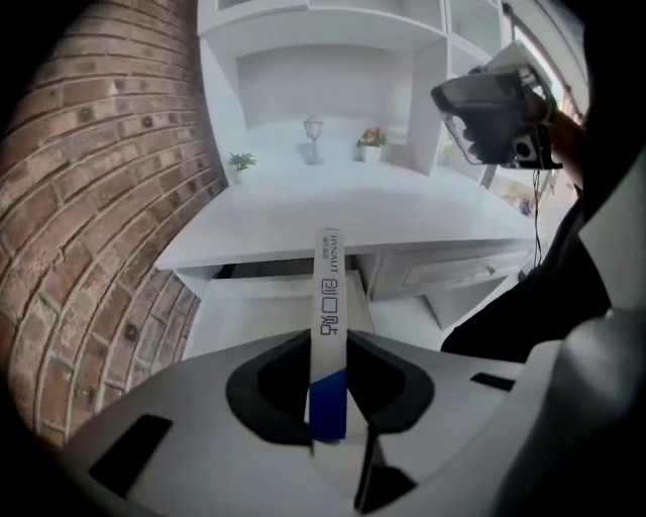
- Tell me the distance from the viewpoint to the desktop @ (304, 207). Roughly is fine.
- About 270 millimeters
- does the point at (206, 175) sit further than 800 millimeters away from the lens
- No
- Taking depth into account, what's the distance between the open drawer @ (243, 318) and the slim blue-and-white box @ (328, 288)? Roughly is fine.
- About 296 millimeters
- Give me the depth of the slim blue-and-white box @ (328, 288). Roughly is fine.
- About 102 millimeters
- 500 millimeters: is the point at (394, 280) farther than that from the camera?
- No
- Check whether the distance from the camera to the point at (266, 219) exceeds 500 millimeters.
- No
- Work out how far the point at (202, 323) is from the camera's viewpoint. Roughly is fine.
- About 246 millimeters
